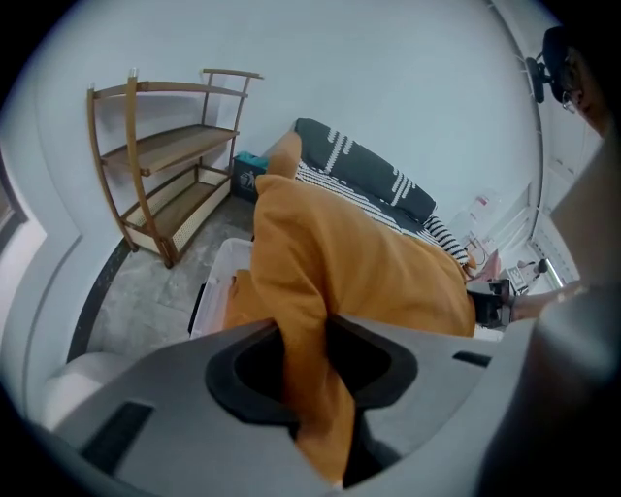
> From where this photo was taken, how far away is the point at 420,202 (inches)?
47.0
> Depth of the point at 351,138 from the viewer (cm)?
86.5
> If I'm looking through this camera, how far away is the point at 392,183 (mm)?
1061
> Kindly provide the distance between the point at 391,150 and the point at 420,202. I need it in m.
0.616
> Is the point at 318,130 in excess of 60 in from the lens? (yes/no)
No
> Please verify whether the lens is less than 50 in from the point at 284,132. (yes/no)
Yes
